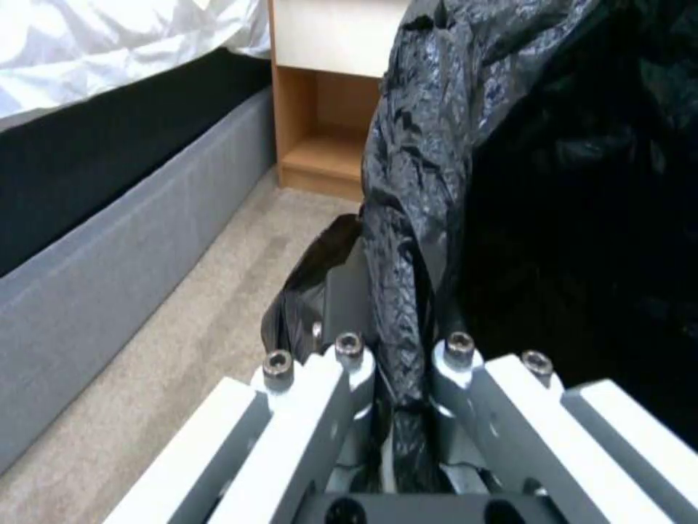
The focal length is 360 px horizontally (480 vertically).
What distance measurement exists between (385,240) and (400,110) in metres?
0.04

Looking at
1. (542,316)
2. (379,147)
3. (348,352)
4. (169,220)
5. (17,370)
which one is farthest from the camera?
(169,220)

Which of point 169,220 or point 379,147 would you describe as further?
point 169,220

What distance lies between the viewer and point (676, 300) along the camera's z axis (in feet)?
0.62

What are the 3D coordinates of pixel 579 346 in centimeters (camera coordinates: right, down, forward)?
(14.8, 4.2, 22.3)

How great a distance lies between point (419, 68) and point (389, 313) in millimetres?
65

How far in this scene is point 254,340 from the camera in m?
0.69

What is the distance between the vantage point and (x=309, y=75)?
1173 mm

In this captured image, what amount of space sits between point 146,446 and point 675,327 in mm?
625

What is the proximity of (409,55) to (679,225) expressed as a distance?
0.16 metres

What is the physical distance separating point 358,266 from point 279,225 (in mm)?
851

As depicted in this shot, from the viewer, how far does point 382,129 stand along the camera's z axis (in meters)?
0.12

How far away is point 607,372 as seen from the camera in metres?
0.22

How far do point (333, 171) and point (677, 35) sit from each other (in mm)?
929

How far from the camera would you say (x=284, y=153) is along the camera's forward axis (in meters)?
1.07

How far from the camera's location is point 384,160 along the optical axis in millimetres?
119

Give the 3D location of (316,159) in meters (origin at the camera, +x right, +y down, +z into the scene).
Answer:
(-0.096, -0.230, 1.087)

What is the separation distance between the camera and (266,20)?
37.16 inches

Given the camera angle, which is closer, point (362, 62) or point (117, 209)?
point (117, 209)

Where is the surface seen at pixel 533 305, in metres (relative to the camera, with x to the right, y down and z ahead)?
(0.121, 0.023, 0.230)

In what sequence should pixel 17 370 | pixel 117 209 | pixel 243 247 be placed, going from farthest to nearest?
pixel 243 247
pixel 117 209
pixel 17 370

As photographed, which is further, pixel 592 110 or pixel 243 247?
pixel 243 247

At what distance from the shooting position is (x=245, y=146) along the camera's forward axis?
0.99m
